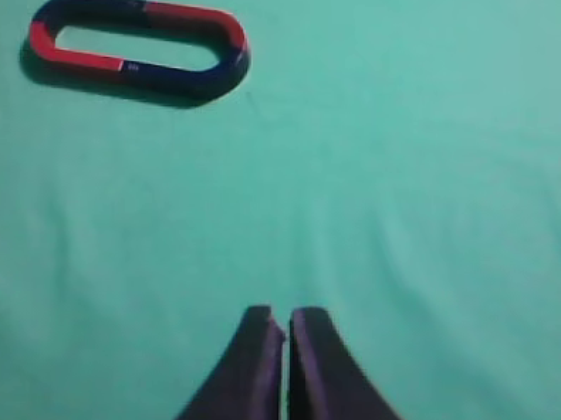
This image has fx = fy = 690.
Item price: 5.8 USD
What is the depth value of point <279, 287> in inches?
16.4

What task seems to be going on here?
The gripper may be about to reach for the red and dark blue object, but it isn't holding it yet.

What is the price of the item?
The item's price is 5.8 USD.

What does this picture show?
It shows a red and dark blue oval loop on a green surface, with two dark gripper fingers at the bottom.

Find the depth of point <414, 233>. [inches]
16.8

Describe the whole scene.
A red and dark blue oval loop, which looks like two U-shaped magnets joined end to end, lies near the top left on a green, slightly wrinkled surface. Two dark gripper fingers reach in from the bottom edge. The rest of the surface is empty.

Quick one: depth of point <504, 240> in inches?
16.5

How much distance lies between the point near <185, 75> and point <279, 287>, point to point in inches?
6.0

